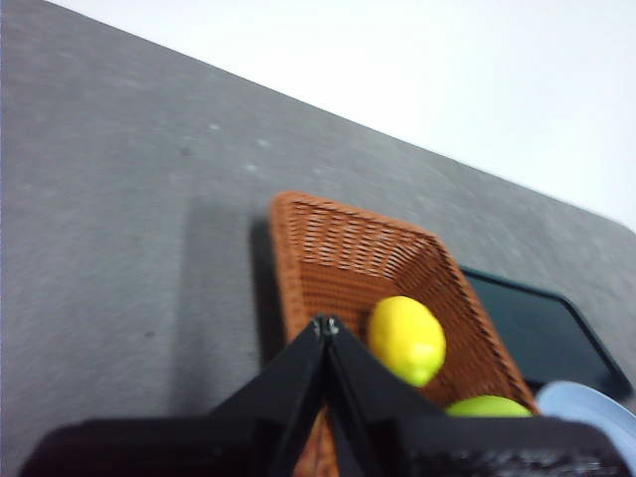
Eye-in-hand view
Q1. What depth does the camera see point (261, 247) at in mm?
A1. Looks like 423 mm.

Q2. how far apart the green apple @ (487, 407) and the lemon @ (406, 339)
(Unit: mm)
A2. About 69 mm, straight-line.

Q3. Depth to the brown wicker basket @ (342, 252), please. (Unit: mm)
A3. Close to 434 mm.

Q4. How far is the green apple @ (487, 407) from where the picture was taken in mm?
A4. 293 mm.

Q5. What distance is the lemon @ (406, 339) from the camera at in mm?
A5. Roughly 330 mm from the viewpoint.

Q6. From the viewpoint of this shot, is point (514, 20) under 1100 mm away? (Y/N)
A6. Y

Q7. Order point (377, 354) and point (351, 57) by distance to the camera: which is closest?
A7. Point (377, 354) is in front.

